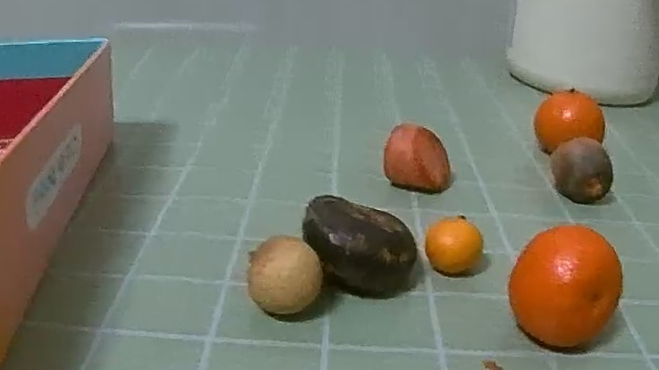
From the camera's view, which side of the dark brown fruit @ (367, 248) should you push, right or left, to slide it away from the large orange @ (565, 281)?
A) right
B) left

A

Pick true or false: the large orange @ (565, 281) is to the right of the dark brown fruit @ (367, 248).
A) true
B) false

A

